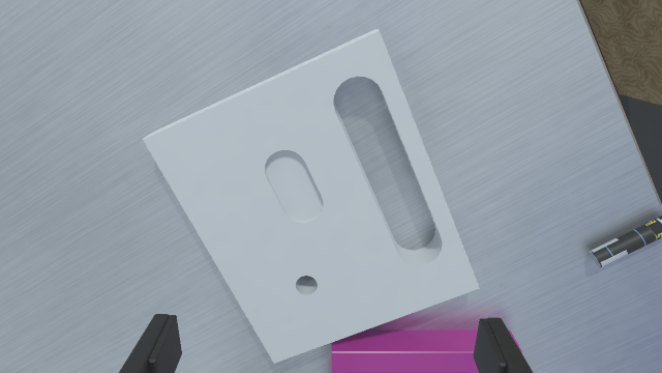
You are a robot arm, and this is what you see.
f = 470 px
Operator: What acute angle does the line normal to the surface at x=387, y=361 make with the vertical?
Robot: Approx. 0°.
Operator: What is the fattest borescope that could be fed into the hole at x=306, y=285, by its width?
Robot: Approx. 1.2 cm.
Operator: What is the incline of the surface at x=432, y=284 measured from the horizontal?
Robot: Approx. 0°.
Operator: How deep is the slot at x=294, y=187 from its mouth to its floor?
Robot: Approx. 0.4 cm.
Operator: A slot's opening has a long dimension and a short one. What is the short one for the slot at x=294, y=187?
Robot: Approx. 2.2 cm.
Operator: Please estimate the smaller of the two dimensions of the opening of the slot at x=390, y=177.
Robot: Approx. 2.4 cm.
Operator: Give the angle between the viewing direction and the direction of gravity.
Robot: Approx. 19°.
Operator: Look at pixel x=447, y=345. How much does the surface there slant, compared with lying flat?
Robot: Approx. 90°.
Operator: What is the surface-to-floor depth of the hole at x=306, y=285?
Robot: Approx. 1.6 cm.
